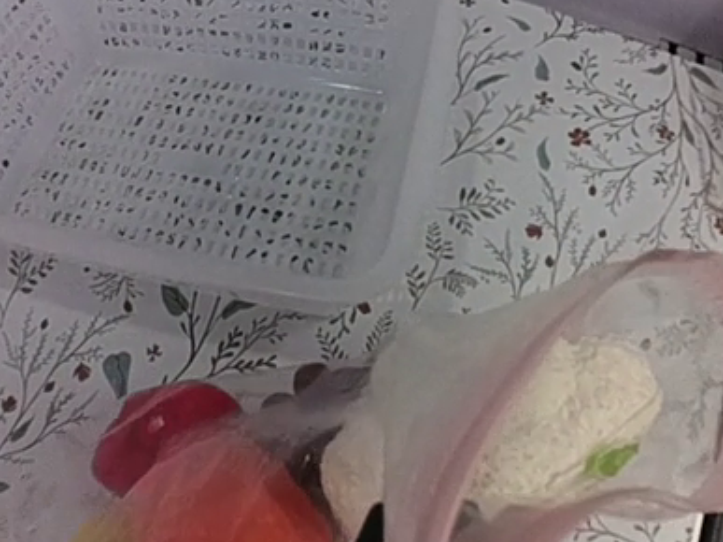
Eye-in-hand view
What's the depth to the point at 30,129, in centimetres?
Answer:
approx. 45.4 centimetres
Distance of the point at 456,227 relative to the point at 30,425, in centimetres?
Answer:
approx. 30.7 centimetres
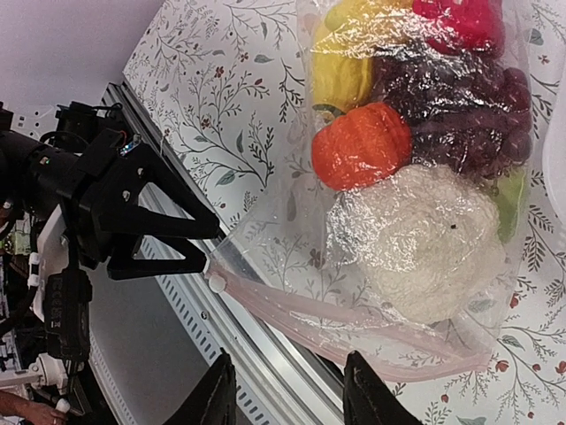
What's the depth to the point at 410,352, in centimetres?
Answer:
approx. 22.5 centimetres
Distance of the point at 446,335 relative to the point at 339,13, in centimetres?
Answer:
approx. 26.9 centimetres
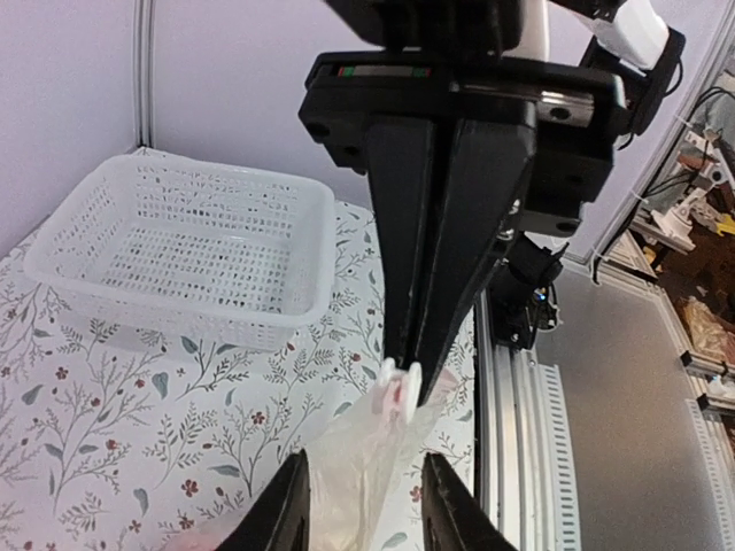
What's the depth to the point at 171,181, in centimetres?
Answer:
approx. 51.6 centimetres
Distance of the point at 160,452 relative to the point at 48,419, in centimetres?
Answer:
approx. 13.5 centimetres
